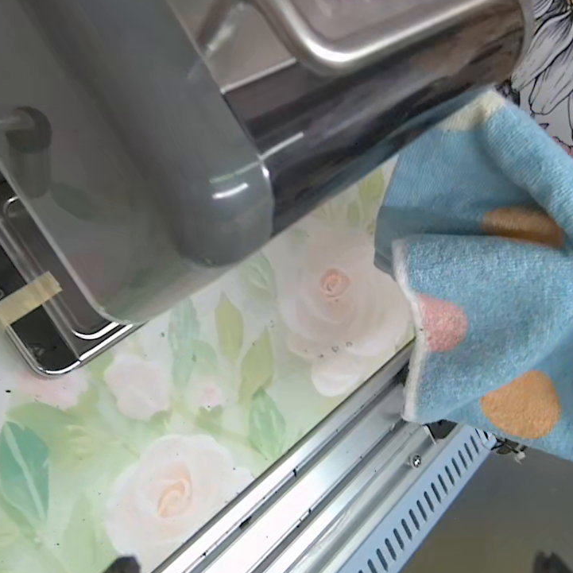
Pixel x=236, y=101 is 10.7 inches above the table.
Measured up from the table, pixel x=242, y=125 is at 10.7 inches.
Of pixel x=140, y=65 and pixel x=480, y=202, pixel x=140, y=65 is higher.
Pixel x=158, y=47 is 10.7 inches above the table.
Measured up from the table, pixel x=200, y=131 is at 10.7 inches.
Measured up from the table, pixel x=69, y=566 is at 0.0 inches.
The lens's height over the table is 14.4 inches.
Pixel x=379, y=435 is 0.0 inches above the table.
